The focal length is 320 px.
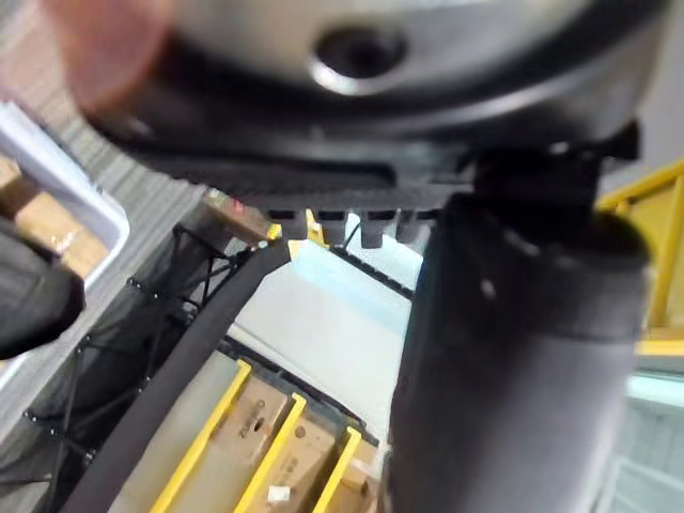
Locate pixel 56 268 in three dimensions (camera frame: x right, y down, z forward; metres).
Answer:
(-0.337, -0.009, 0.357)

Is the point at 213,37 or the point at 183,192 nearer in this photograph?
the point at 213,37

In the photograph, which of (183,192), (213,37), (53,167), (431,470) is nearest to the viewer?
(213,37)

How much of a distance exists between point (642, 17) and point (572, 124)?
1.4cm

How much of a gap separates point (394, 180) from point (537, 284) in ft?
0.102

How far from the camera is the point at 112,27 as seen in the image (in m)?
0.041

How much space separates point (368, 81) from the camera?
44 mm

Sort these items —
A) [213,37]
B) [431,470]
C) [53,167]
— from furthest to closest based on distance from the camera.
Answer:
[53,167] → [431,470] → [213,37]

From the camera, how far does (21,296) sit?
0.322m

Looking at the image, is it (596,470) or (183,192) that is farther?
(183,192)

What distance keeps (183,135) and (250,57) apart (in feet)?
0.054

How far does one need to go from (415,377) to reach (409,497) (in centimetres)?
2.7

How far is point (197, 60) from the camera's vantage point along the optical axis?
0.141ft

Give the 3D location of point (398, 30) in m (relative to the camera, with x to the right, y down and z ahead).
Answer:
(0.005, -0.031, 0.040)

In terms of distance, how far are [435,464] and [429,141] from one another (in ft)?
0.195

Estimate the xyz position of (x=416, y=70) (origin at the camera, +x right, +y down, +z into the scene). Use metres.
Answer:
(0.008, -0.028, 0.043)

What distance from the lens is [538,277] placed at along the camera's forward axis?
0.047 m

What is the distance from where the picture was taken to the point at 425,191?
6.5 centimetres

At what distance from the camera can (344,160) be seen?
0.181ft

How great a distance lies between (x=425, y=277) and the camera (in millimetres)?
64

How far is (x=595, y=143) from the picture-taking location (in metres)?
0.049

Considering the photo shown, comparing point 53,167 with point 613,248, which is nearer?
point 613,248
